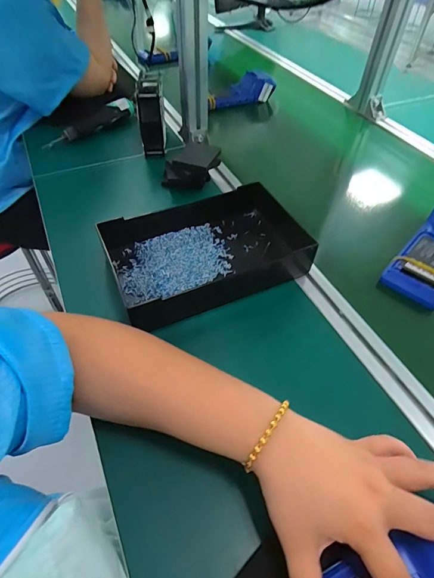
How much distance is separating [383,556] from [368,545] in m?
0.011

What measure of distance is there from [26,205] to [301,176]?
73.6cm

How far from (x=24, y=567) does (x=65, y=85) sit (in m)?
0.849

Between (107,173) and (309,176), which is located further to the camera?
(309,176)

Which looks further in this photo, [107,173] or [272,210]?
[107,173]

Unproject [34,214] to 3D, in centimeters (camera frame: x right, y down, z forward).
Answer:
(-43.0, -17.6, 84.4)

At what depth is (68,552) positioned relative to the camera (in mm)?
233

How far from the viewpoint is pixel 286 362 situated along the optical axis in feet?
1.483

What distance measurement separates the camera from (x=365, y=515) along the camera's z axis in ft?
0.828

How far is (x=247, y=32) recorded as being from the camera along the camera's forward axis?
1322mm

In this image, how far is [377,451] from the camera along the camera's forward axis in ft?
0.972

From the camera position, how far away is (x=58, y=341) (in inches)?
12.05

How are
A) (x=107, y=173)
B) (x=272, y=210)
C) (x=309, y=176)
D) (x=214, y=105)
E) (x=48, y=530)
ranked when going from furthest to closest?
(x=309, y=176) > (x=214, y=105) > (x=107, y=173) > (x=272, y=210) > (x=48, y=530)

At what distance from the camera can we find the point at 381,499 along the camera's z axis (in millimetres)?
262

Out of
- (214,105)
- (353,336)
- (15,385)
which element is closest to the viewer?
(15,385)

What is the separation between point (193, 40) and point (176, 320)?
48.2 centimetres

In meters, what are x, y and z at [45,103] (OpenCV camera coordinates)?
(-0.353, -0.383, 0.740)

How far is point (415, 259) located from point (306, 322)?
0.186 meters

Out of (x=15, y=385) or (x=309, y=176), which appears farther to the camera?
(x=309, y=176)

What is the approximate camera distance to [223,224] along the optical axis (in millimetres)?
563

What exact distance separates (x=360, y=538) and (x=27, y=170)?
0.865 meters

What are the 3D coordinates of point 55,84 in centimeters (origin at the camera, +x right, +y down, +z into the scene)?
(-33.5, -42.6, 74.6)

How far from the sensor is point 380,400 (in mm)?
417
